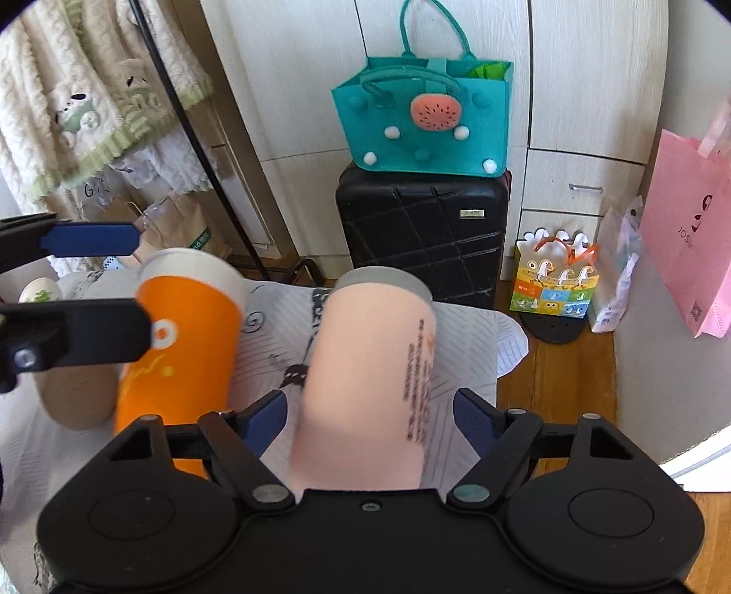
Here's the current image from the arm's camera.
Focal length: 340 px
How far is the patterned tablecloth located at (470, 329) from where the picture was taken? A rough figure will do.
Maybe 21 cm.
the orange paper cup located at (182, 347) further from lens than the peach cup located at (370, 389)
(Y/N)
Y
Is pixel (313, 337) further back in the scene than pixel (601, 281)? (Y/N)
N
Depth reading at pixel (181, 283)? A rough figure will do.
It's about 17 cm away.
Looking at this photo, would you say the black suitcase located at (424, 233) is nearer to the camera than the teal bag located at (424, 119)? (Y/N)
N
